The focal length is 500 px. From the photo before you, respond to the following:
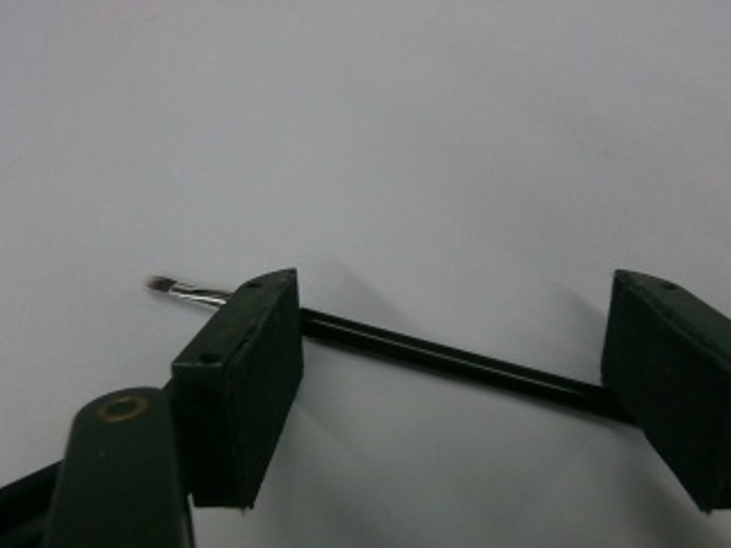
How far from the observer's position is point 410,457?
0.318 ft

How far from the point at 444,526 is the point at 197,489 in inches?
1.91

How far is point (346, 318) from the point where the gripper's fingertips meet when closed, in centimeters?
2.3

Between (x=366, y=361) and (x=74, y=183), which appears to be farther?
(x=74, y=183)

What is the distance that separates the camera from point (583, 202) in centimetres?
11.7

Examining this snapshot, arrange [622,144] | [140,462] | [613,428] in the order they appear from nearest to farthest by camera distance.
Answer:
[140,462], [613,428], [622,144]

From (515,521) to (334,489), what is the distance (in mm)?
35

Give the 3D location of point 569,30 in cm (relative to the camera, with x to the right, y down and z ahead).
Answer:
(6.1, -7.2, 14.1)

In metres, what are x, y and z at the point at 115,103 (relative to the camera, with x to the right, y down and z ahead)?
(-0.068, -0.047, 0.142)

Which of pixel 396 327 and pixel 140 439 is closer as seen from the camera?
pixel 140 439

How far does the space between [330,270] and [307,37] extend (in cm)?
7.7

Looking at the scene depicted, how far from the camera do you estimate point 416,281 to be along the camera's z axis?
0.369 ft

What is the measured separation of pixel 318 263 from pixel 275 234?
0.013m

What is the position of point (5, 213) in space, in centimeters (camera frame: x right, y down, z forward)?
(-8.8, -1.5, 12.9)

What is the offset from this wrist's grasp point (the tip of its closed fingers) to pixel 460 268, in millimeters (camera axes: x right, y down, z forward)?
(3, -8, 2)

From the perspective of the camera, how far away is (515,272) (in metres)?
0.111

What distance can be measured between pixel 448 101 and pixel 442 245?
4.4 cm

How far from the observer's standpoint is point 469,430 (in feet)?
0.322

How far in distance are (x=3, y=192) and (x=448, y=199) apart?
111 mm

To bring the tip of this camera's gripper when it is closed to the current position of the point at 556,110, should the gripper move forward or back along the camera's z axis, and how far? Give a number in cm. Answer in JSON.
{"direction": "forward", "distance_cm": 1.8}

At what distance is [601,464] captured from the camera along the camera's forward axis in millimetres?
93

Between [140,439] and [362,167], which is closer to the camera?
[140,439]

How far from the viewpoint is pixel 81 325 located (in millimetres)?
115

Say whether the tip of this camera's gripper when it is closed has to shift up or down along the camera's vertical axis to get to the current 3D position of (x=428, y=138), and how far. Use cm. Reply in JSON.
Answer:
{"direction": "up", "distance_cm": 4.2}

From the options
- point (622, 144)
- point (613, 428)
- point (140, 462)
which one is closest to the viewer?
point (140, 462)

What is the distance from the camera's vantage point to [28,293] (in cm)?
12.0

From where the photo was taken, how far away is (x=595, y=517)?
0.089 m
